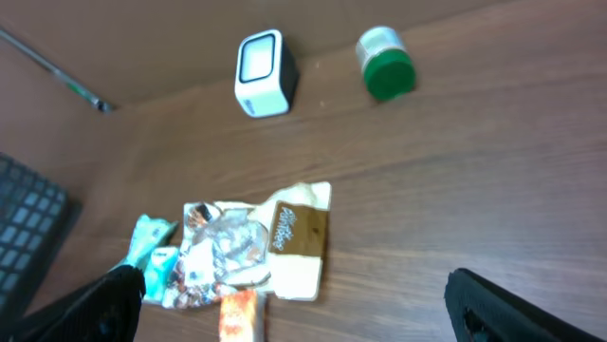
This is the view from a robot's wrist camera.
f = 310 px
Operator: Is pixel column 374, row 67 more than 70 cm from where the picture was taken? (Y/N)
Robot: N
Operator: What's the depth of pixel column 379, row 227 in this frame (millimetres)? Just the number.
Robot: 351
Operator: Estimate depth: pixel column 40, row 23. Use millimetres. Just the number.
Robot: 722
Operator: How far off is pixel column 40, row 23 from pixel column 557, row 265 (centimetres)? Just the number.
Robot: 104.6
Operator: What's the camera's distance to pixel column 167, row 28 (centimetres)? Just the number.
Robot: 63.2
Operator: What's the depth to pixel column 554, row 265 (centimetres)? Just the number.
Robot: 26.3
